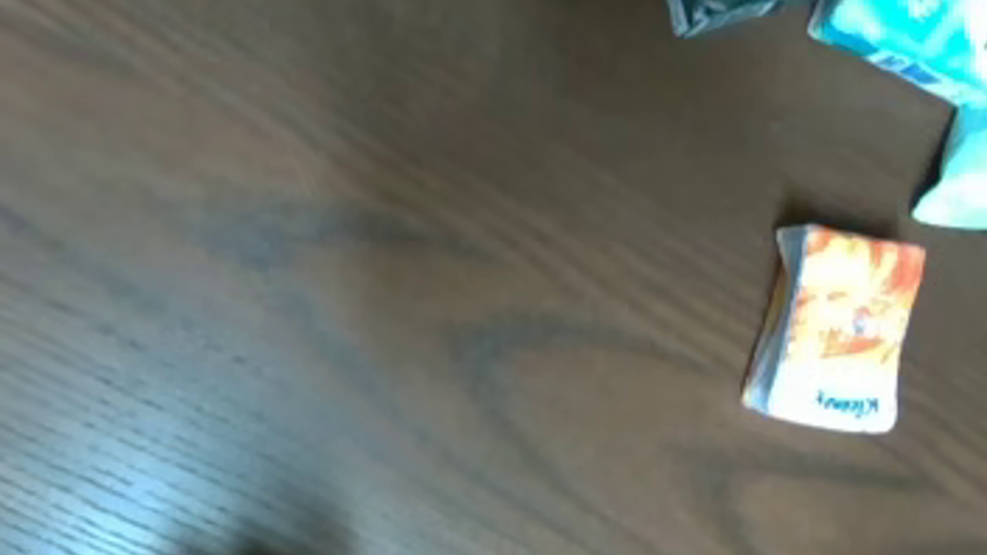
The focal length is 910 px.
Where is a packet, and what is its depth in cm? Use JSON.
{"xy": [851, 278], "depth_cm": 33.4}
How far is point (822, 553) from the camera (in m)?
0.376
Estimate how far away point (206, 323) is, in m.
0.333
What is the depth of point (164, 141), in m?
0.326
